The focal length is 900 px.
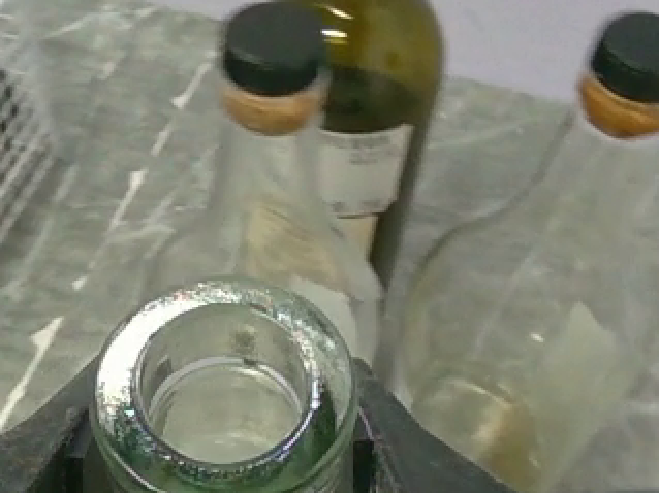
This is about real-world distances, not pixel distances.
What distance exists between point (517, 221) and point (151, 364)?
216 millimetres

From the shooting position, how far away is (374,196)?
35.5cm

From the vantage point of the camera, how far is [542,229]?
11.60 inches

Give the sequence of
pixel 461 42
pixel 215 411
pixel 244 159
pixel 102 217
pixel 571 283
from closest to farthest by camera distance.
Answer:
pixel 215 411 < pixel 244 159 < pixel 571 283 < pixel 102 217 < pixel 461 42

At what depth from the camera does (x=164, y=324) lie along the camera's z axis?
103mm

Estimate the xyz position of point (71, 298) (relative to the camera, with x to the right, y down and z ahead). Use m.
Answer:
(-0.141, 0.028, 0.480)

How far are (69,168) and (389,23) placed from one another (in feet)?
0.943

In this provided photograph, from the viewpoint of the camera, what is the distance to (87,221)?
0.514m

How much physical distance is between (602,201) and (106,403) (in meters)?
0.204

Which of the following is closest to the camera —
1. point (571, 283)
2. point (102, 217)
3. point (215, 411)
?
point (215, 411)

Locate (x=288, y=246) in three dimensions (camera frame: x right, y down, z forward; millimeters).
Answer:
(-14, 0, 291)

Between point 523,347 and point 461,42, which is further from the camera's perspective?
point 461,42

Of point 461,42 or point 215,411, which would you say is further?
point 461,42

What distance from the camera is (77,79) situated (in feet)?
1.934

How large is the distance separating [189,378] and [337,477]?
21 millimetres

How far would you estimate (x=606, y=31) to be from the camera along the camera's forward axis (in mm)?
248

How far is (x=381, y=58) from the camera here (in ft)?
1.051

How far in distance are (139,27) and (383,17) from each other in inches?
13.97

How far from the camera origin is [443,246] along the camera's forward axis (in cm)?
34.1

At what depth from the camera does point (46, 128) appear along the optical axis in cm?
52.3

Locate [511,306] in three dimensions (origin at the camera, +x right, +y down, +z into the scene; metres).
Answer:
(0.062, 0.021, 0.312)

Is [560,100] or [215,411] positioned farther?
[560,100]

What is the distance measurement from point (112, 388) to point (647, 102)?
18.8cm
